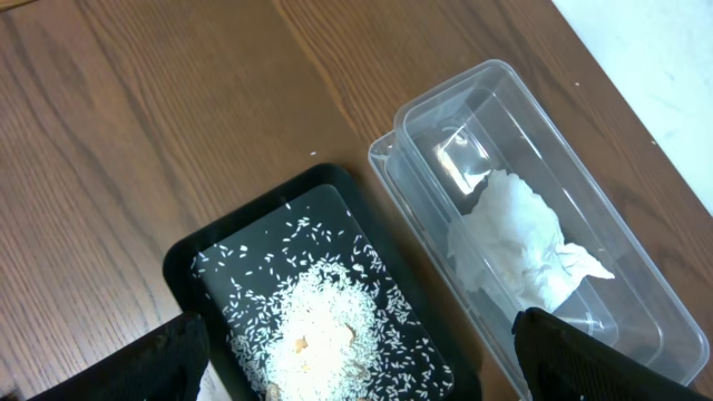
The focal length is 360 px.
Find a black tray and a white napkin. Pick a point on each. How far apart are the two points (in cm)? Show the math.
Black tray: at (253, 224), depth ≈ 36.1 cm
White napkin: at (540, 266), depth ≈ 36.6 cm
Difference across the image ≈ 29.3 cm
Depth difference = 36.6 - 36.1 = 0.5 cm
Straight-line distance = sqrt(difference across the image^2 + depth difference^2) = sqrt(29.3^2 + 0.5^2) = 29.3 cm
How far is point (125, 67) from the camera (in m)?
0.380
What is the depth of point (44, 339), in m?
0.313
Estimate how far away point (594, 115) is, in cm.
47.0
